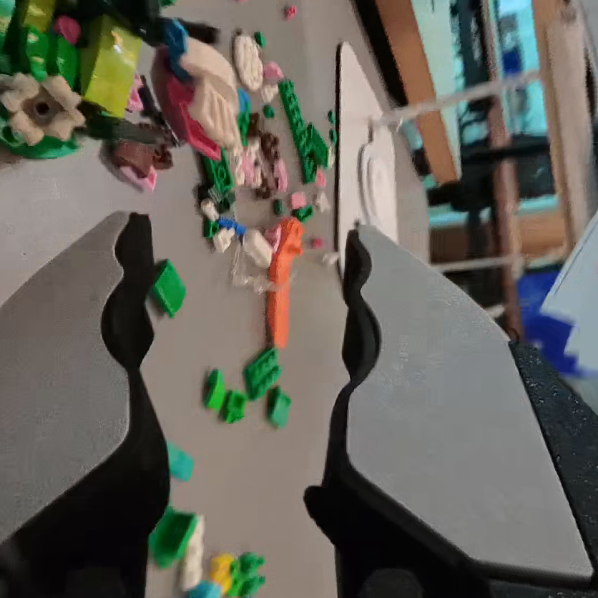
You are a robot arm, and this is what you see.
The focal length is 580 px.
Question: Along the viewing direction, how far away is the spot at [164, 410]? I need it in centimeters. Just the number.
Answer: 21.1

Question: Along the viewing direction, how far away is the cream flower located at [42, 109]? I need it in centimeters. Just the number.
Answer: 14.1

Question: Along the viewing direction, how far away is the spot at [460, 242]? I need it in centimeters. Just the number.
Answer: 304.2

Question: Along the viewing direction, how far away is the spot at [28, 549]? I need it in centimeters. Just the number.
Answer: 6.1

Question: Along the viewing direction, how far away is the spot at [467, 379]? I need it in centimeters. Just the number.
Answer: 8.8

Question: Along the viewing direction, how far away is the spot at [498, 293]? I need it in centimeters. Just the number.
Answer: 199.3

